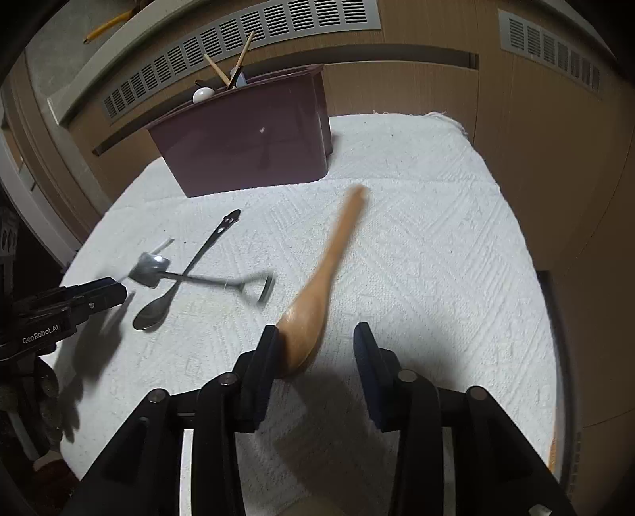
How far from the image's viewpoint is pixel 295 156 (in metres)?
0.202

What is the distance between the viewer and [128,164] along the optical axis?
0.444 meters

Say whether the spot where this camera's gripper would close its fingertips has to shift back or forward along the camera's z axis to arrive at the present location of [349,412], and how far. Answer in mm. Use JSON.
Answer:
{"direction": "back", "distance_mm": 26}

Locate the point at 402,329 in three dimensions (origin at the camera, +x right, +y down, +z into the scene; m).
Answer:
(0.046, 0.032, 0.123)

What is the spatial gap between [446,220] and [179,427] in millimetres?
198

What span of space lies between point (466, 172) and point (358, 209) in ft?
0.402

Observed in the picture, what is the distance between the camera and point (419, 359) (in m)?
0.111

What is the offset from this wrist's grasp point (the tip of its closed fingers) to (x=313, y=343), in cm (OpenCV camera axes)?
(-0.2, 0.2, -0.5)

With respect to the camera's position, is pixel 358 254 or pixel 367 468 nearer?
pixel 367 468

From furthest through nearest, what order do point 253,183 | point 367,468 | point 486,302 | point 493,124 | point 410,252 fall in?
point 493,124 → point 253,183 → point 410,252 → point 486,302 → point 367,468

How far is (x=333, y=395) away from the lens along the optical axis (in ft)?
0.359

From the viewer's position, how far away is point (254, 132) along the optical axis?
7.32 inches

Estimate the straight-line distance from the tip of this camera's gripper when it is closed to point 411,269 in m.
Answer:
0.070

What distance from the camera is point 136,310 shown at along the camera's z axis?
0.548ft

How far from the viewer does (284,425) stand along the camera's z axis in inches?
4.06

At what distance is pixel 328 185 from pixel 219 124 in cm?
11.8

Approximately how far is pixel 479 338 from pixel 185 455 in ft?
0.582

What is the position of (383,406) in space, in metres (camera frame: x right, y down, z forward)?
(0.022, 0.044, 0.067)

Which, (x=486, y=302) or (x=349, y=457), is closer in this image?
(x=349, y=457)

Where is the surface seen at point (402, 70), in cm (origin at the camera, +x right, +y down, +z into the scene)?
(12.8, -29.7, 25.7)

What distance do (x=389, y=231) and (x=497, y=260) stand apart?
0.266 feet

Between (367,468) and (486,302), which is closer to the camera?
(367,468)

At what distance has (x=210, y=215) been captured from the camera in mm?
224

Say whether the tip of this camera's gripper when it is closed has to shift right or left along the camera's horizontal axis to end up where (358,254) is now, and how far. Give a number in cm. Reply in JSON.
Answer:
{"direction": "right", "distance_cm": 2.7}

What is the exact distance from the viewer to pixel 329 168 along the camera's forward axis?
233 mm

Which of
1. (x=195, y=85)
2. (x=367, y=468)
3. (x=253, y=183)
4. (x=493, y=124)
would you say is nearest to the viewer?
(x=367, y=468)

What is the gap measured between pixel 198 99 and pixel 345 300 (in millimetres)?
211
